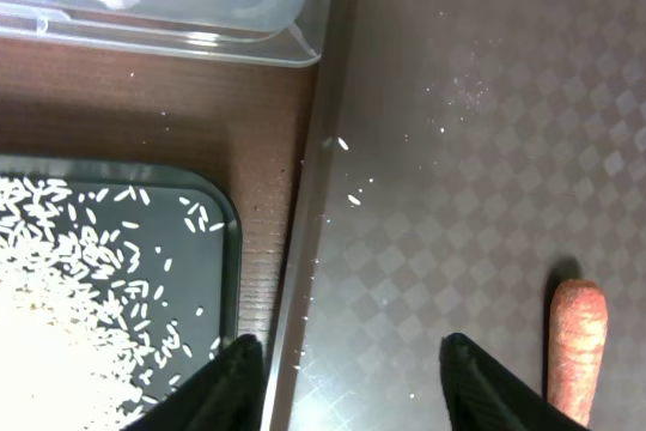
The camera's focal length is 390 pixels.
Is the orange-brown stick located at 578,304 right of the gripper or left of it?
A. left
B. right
B
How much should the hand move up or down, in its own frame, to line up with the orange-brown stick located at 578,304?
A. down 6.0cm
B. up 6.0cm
A
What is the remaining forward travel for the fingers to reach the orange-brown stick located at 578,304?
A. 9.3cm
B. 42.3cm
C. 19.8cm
A
